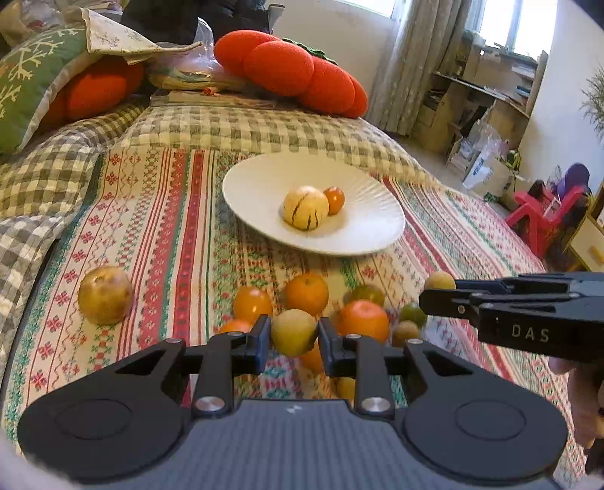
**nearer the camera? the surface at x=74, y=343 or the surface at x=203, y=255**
The surface at x=74, y=343, it seems.

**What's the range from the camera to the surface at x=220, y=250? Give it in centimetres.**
It's 28 centimeters away.

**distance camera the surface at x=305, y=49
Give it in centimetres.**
The surface at x=305, y=49 sits about 49 centimeters away.

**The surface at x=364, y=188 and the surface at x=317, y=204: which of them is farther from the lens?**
The surface at x=364, y=188, it's more distant.

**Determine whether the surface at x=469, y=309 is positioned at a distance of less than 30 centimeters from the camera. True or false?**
True.

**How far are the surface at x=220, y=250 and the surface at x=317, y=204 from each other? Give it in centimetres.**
It's about 11 centimeters.

